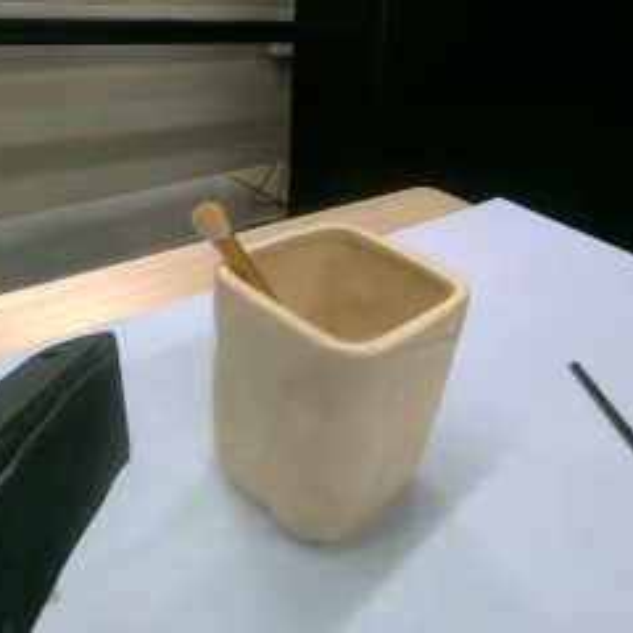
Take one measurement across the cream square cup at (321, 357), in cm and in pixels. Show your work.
Physical span ~ 13.2 cm
Opposite edges: (276, 517), (358, 231)
Span in pixels = sqrt((358 - 276)**2 + (517 - 231)**2) = 298 px
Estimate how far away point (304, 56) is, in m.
1.300
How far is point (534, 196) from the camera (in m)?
1.243
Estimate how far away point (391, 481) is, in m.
0.257
